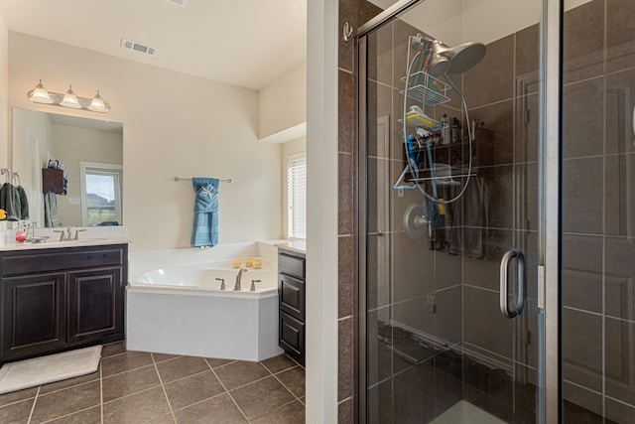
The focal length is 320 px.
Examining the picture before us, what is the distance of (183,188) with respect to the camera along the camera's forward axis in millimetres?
3631

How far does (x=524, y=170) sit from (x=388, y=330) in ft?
3.07

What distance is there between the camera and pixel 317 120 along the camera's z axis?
4.94 feet

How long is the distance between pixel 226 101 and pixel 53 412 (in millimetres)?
3255

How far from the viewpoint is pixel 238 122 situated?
156 inches

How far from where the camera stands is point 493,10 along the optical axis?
1.44 m

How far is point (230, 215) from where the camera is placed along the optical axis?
3.94 m

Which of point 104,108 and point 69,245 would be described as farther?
point 104,108

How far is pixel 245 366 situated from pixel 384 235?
1.67 m

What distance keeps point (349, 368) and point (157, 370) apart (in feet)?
5.46

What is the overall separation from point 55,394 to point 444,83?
301 cm

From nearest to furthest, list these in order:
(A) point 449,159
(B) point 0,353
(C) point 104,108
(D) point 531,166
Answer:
(D) point 531,166 < (A) point 449,159 < (B) point 0,353 < (C) point 104,108

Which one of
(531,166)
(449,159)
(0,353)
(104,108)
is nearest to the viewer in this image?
(531,166)

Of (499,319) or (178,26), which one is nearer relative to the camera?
(499,319)

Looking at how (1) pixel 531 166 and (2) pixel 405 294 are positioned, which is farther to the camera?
(2) pixel 405 294

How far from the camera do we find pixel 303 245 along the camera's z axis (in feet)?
10.6

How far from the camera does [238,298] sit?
2588 millimetres

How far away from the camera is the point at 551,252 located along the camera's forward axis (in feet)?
3.30

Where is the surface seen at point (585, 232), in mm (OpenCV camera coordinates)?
(1089, 85, 1290)

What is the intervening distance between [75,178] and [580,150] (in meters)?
3.80

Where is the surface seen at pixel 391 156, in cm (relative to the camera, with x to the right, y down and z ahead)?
(36, -27, 157)

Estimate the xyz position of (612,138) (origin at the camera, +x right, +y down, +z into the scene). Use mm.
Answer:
(1214, -302, 1308)

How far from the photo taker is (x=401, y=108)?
5.10ft
